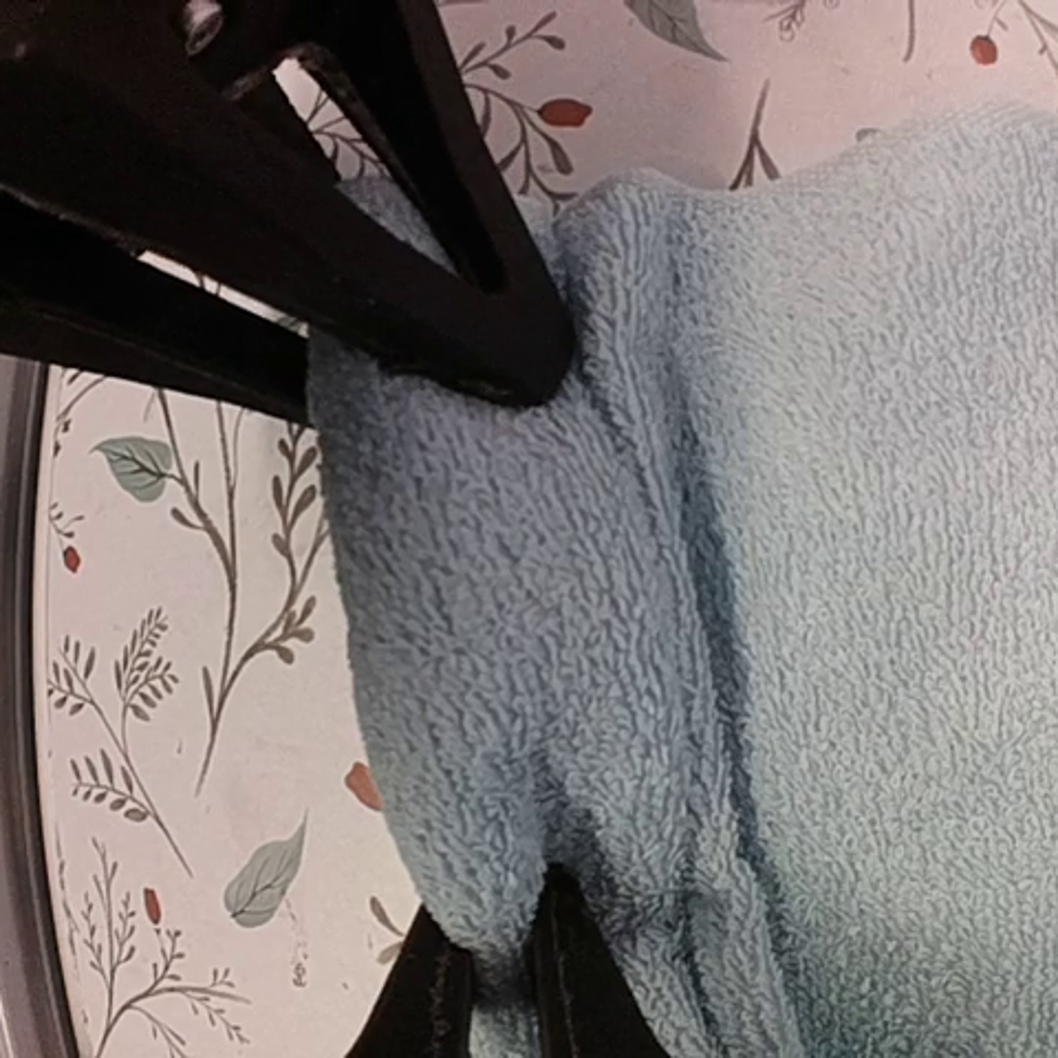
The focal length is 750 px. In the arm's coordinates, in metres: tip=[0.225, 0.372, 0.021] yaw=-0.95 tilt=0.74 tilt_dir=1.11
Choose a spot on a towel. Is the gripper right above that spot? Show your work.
Towel: at (792, 629)
Where the gripper would land: (525, 892)
Offset right in the picture ≈ 0.038 m
Offset up in the picture ≈ 0.036 m
Picture right, in the arm's axes = (cos(yaw), sin(yaw)) = (cos(-0.95), sin(-0.95)) = (0.582, -0.813)
Picture up, in the arm's axes = (-sin(yaw), cos(yaw)) = (0.813, 0.582)
Move = offset right × picture right + offset up × picture up = 0.038 × (0.582, -0.813) + 0.036 × (0.813, 0.582) = (0.051, -0.010) m
Target = tip + move = (0.225, 0.372) + (0.051, -0.010) = (0.276, 0.362) m
Distance to move = √(0.051² + (-0.010)²) = 0.052 m
Lined up (within 0.02 m)? 0.052 ≥ 0.02, so no
